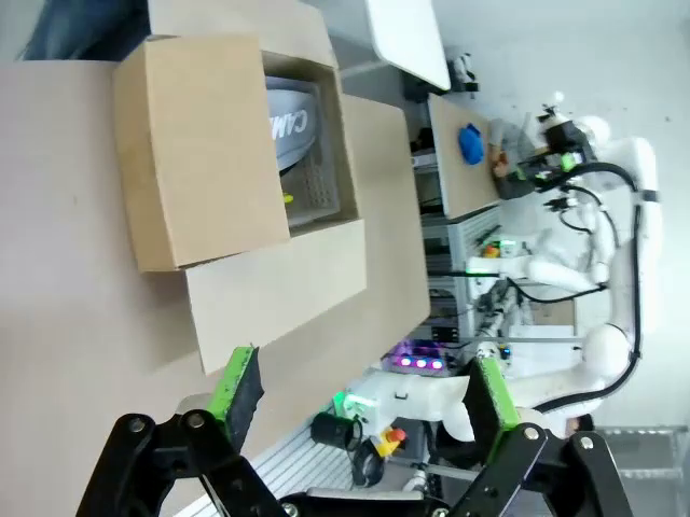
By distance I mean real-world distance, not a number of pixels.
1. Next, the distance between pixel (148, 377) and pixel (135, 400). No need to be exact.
~34 mm
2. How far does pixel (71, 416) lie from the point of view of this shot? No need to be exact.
~339 mm
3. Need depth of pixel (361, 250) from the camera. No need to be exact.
~642 mm
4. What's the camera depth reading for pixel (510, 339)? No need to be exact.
~1810 mm
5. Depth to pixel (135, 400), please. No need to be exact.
~411 mm
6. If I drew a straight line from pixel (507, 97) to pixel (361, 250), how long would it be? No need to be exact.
~2865 mm
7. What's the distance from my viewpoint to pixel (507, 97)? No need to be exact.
~2816 mm
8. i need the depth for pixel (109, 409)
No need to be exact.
~380 mm
